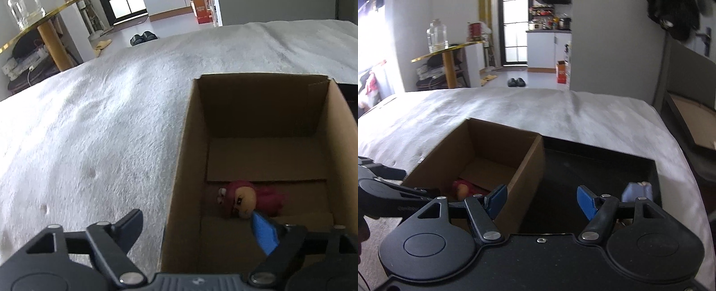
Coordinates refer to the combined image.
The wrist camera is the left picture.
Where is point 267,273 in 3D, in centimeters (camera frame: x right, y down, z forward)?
(2.7, 3.9, 5.7)

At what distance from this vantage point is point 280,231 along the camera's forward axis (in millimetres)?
92

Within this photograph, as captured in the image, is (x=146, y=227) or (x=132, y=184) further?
(x=132, y=184)

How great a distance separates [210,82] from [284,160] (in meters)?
0.118

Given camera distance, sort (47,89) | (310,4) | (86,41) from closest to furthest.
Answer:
(47,89) → (310,4) → (86,41)

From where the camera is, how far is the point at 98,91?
0.513m

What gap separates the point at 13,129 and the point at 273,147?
0.688 m

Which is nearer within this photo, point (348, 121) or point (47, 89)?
point (348, 121)

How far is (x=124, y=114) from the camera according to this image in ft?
1.307

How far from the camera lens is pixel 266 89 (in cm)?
21.3

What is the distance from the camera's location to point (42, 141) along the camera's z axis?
1.419 feet

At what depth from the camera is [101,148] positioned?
0.342m

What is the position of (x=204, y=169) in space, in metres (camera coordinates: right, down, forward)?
(0.027, 0.024, 0.234)

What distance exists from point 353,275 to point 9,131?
0.780 metres

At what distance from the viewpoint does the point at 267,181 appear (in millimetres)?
220

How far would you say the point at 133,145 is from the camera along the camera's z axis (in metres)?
0.326

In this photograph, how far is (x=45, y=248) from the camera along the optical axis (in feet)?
0.259

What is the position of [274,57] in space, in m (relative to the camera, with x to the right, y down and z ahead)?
(0.200, -0.193, 0.420)

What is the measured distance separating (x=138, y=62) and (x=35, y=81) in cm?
99.1

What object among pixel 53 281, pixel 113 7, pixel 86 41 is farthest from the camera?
pixel 113 7

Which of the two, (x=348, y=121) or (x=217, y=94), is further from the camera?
(x=217, y=94)

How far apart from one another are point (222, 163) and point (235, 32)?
1.490ft

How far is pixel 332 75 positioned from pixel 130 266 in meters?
0.443
